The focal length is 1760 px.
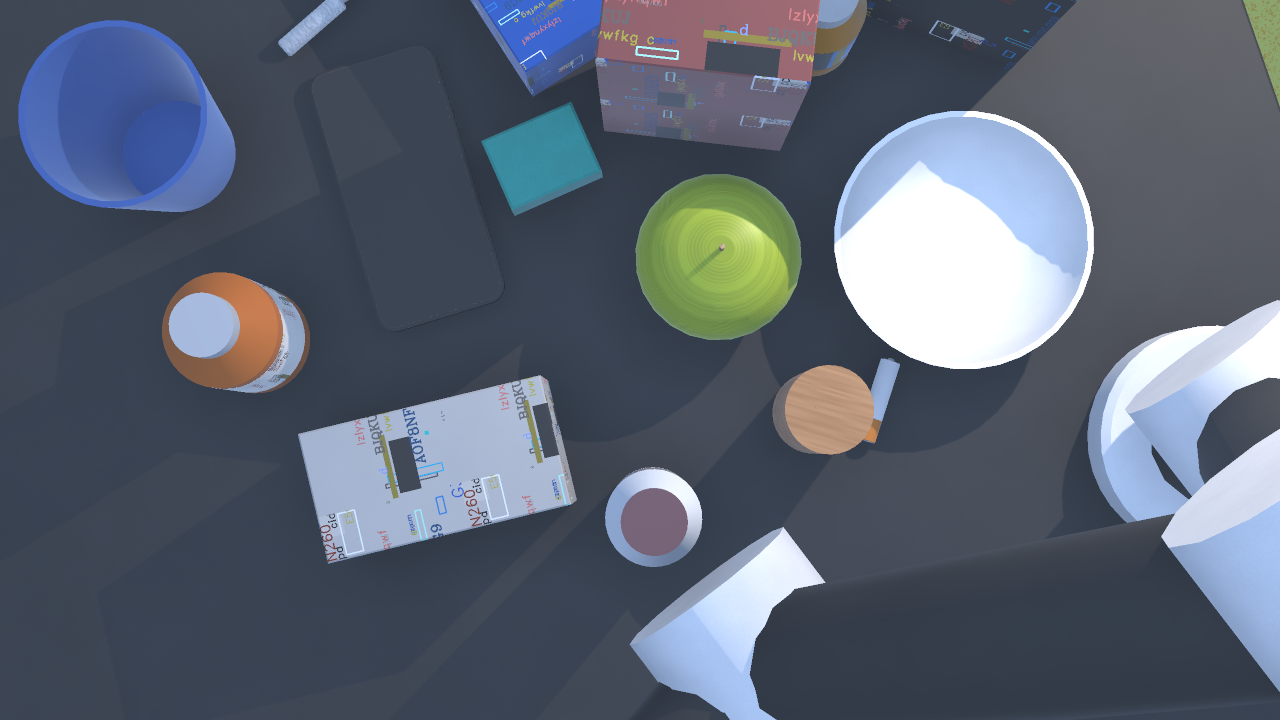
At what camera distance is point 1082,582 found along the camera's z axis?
0.609 meters

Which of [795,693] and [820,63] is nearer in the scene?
[795,693]

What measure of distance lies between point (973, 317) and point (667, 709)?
281 mm

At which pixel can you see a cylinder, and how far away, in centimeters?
(823,410), 84.6 centimeters

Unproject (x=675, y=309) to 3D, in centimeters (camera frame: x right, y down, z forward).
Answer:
(1.8, -2.5, 87.0)

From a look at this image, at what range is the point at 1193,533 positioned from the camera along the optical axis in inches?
21.53

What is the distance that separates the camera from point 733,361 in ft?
3.047

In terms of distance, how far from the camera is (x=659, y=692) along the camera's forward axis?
78.9 centimetres

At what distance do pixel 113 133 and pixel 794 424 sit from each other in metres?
0.386

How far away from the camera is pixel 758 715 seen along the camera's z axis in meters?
0.761

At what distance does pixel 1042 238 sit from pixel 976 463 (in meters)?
0.123

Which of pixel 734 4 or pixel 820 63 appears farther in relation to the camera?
pixel 820 63

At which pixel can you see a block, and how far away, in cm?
(542, 158), 90.9 cm

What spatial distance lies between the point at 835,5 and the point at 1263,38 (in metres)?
0.847

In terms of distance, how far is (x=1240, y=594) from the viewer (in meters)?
0.532

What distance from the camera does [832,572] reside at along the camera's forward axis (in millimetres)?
923

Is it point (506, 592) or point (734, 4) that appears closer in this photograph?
point (734, 4)

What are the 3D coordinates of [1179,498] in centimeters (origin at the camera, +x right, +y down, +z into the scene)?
(27.3, 7.0, 89.0)

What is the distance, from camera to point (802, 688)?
2.407 feet
